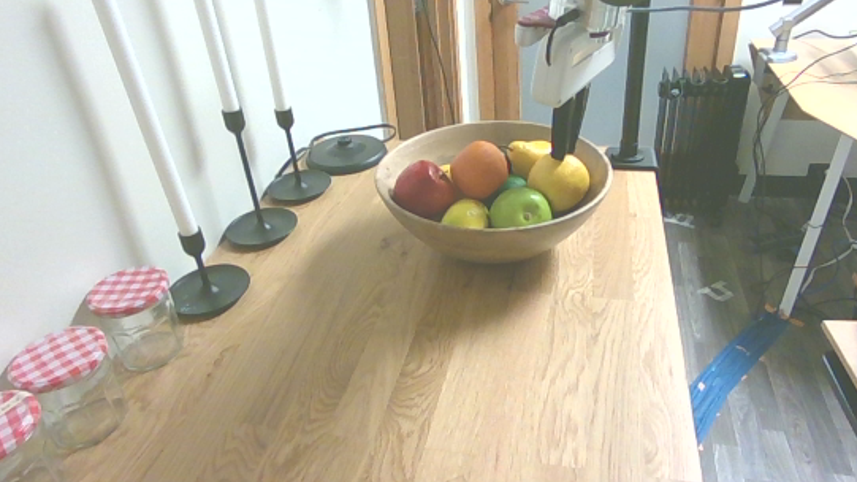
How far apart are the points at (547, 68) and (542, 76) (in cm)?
1.0
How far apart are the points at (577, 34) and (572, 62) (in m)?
0.031
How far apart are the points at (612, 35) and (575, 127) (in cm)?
12.3
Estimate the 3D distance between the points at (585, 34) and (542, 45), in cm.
5.7
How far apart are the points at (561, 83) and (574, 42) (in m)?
0.045
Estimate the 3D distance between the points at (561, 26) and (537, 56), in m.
0.040
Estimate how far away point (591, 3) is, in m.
0.668
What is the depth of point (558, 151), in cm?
78.3
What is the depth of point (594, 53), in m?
0.733
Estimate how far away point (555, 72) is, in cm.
66.0
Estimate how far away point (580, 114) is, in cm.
79.0
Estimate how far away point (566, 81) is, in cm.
67.3
